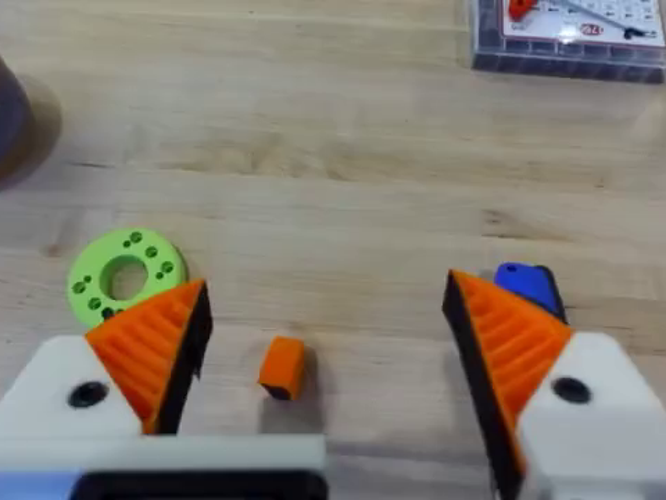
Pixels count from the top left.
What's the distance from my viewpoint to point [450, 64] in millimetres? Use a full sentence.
From the look of it, point [450, 64] is 500 mm from the camera.
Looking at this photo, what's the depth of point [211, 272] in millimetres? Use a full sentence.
Relative to the camera, point [211, 272] sits at a depth of 419 mm.
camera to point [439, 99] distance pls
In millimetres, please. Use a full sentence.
Point [439, 99] appears at a camera distance of 485 mm.
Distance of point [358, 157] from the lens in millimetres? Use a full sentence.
The distance from the camera to point [358, 157] is 461 mm.
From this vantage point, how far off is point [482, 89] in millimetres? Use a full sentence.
From where the picture was taken, point [482, 89] is about 490 mm away.
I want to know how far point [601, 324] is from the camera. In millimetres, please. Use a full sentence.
Measured from the camera, point [601, 324] is 411 mm away.
